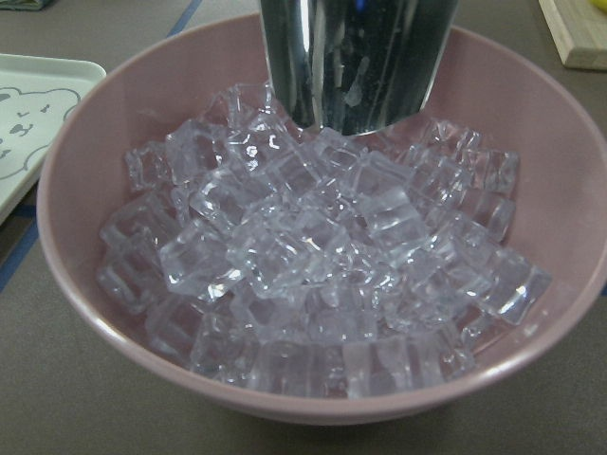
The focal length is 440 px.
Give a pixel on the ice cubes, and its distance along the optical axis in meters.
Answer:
(313, 257), 0.165 meters

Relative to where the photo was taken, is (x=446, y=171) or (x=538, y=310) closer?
(x=538, y=310)

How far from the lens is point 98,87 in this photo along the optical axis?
0.185 m

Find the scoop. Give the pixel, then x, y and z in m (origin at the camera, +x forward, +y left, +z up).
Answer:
[355,56], at (0.178, -0.021, 0.070)

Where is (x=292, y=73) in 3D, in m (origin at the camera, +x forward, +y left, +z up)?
(0.193, 0.005, 0.068)

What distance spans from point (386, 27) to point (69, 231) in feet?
0.448

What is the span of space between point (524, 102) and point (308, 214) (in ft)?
0.357

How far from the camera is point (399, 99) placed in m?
0.198

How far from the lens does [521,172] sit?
199 mm

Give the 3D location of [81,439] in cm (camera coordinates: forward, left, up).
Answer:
(18.9, 9.6, -9.0)

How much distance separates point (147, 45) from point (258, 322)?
0.337 metres

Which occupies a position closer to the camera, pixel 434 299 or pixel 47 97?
pixel 434 299

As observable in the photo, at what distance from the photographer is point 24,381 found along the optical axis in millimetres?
205

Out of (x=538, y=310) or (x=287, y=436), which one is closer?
(x=538, y=310)

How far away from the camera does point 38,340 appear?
0.218m

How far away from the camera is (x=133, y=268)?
163 millimetres

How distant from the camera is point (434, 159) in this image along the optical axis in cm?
20.8

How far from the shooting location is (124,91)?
195mm

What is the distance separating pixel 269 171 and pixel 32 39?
35.5cm
